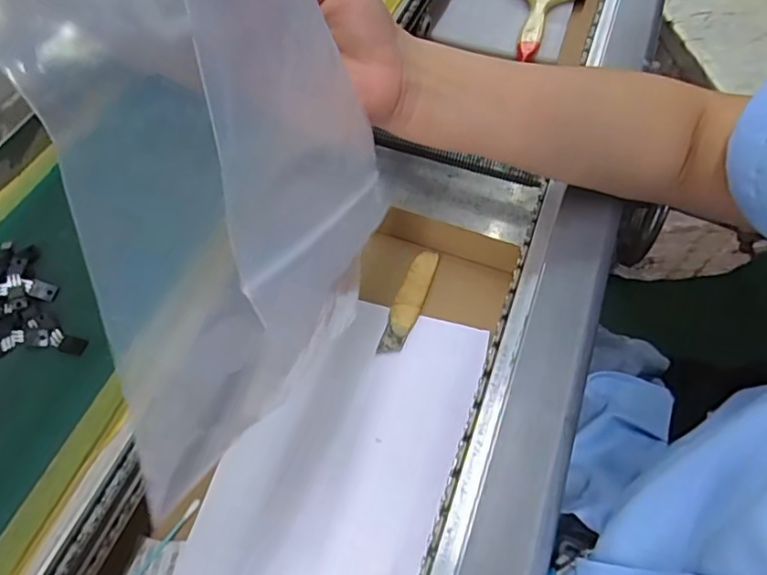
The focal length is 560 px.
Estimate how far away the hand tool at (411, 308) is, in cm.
45.3
